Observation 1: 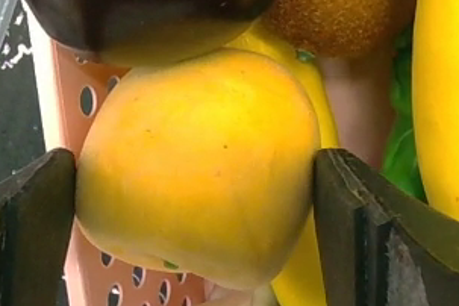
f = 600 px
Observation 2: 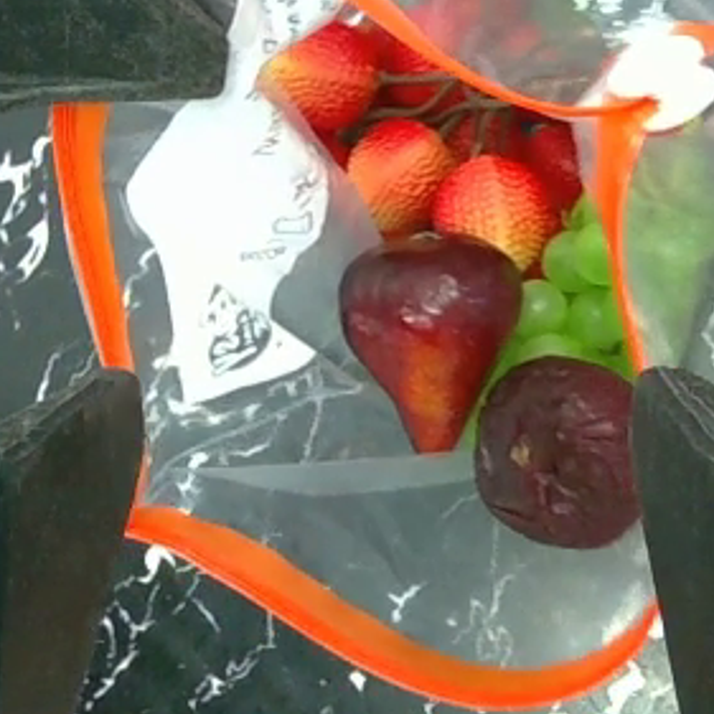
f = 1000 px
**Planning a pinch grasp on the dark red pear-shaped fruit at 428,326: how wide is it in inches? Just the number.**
1.8

